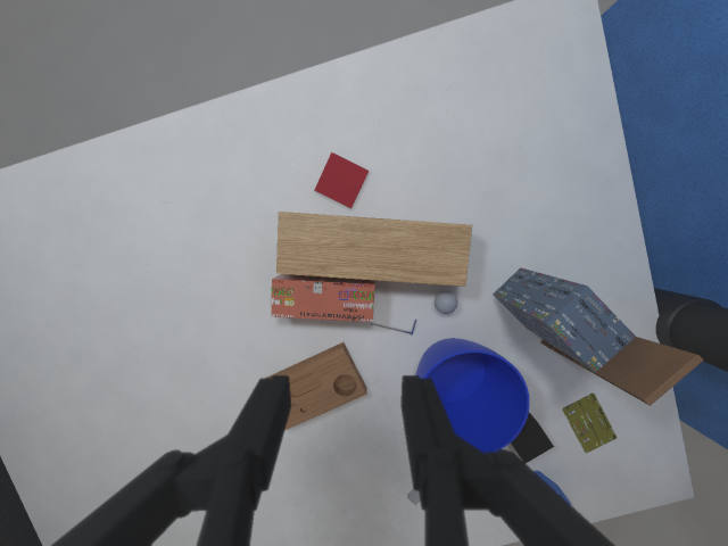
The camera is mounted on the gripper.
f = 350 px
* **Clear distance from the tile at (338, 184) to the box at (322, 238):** 1.3 cm
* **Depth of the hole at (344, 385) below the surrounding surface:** 1.9 cm
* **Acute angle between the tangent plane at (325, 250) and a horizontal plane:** 0°
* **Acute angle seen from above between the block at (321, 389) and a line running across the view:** 26°
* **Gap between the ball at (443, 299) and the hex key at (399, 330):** 3.4 cm
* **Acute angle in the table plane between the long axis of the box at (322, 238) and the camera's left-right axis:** 4°
